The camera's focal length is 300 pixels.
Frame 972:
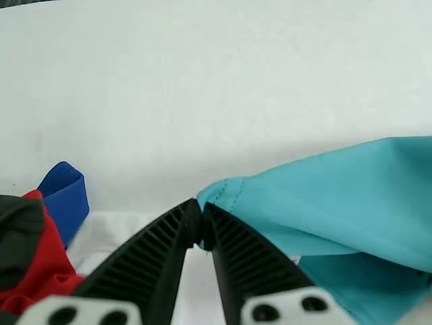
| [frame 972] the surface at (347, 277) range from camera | 0.174 m |
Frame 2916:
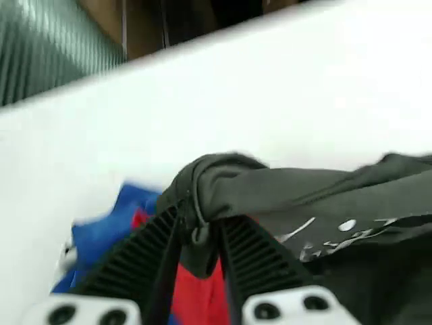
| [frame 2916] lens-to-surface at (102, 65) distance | 1.038 m |
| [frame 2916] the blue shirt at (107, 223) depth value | 0.339 m |
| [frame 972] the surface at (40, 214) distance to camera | 0.164 m |
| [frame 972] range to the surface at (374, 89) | 0.234 m |
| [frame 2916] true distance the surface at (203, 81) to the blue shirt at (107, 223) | 0.233 m |
